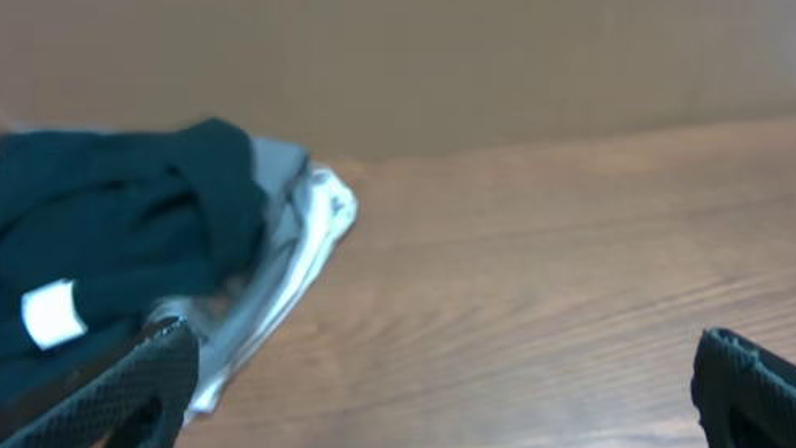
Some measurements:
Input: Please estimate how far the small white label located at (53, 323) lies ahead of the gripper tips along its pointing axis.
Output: 0.175 meters
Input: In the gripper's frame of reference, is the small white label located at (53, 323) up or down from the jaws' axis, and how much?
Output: down by 0.160 meters
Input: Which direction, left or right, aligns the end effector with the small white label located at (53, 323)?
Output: left
